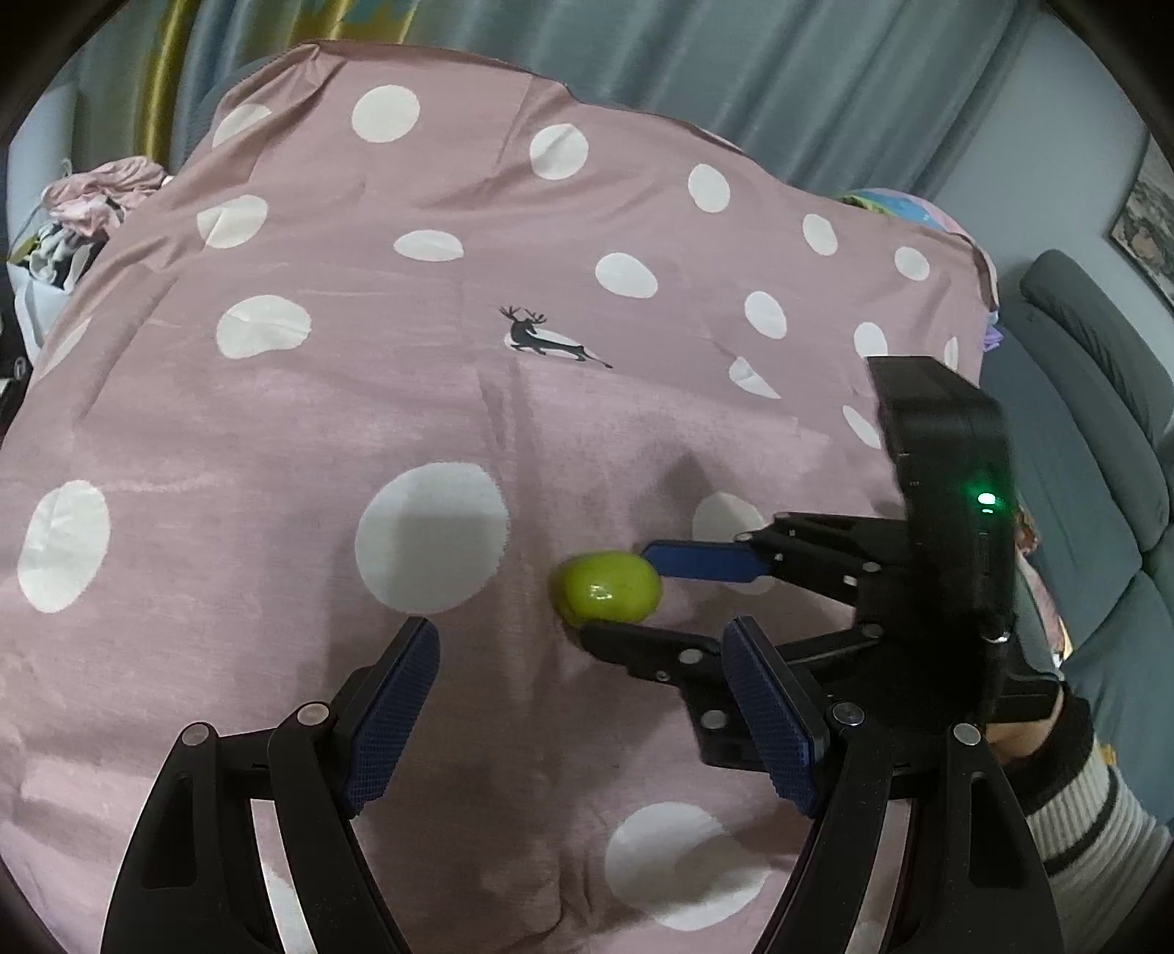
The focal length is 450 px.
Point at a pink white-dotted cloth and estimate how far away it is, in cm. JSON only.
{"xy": [328, 398], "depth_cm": 20.8}
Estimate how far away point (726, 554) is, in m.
0.192
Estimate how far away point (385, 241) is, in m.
0.334
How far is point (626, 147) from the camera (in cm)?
39.7
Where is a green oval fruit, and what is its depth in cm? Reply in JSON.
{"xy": [613, 584], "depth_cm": 18.0}
